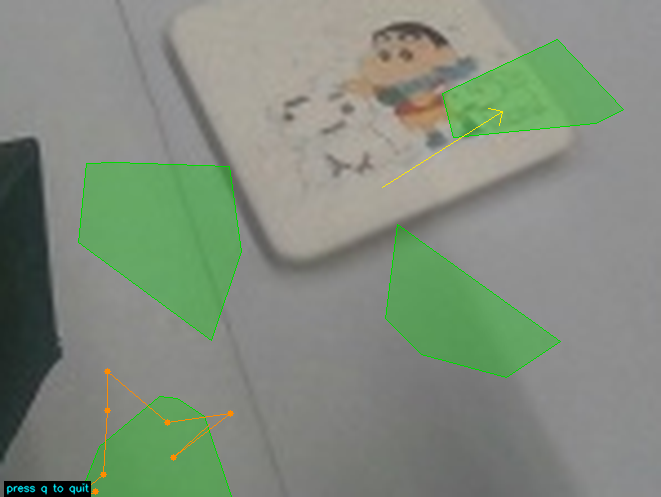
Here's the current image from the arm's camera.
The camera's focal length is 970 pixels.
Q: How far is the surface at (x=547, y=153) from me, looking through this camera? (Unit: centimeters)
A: It's roughly 16.6 centimeters from the lens.
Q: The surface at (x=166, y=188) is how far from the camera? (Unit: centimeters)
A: Its depth is about 16.7 centimeters.
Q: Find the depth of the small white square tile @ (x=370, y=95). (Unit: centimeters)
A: Maybe 16.9 centimeters.
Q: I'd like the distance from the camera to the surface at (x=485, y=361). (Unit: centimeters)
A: Maybe 15.4 centimeters.
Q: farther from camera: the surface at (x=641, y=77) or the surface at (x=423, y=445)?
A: It's the surface at (x=641, y=77).
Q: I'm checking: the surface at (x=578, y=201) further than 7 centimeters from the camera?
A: Yes
